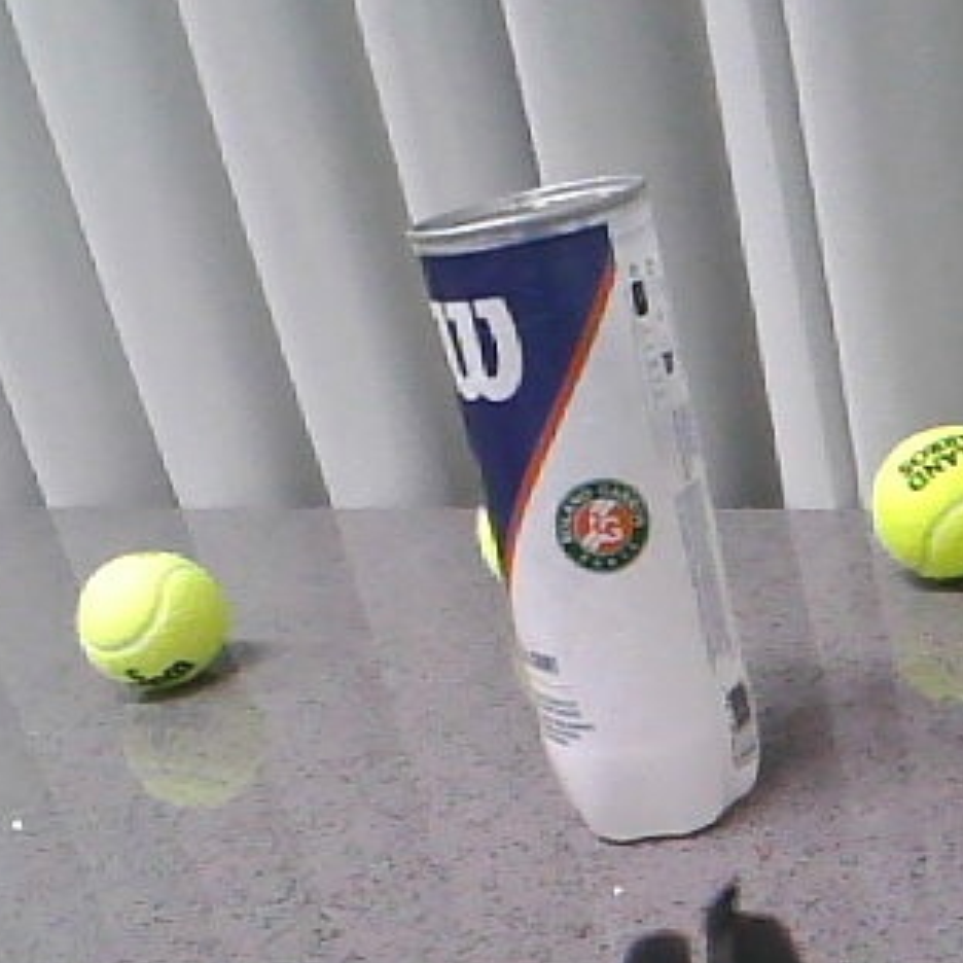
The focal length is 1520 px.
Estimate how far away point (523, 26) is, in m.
0.75
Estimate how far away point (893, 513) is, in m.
0.65
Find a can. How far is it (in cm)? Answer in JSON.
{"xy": [550, 304], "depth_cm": 41.9}
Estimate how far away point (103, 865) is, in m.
0.57
